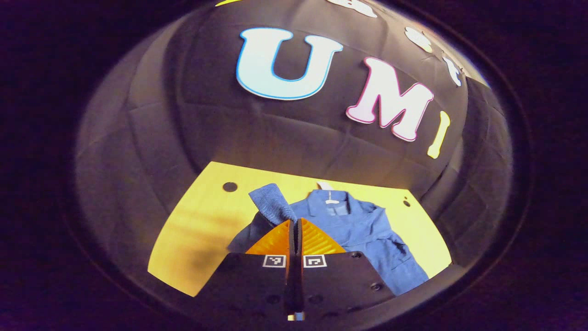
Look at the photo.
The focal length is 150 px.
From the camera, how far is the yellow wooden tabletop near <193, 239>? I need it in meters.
0.275

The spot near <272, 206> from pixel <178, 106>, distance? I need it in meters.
0.640

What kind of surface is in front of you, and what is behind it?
A yellow tabletop stands in front of a dark fabric backdrop with large colorful letters on it.

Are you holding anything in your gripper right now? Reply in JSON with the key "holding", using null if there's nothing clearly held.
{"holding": null}

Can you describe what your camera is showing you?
Through a fisheye view, I see my orange-tipped gripper fingers in front of a blue collared garment laid on a yellow table, with a dark backdrop behind it bearing big letters including U, M and I.

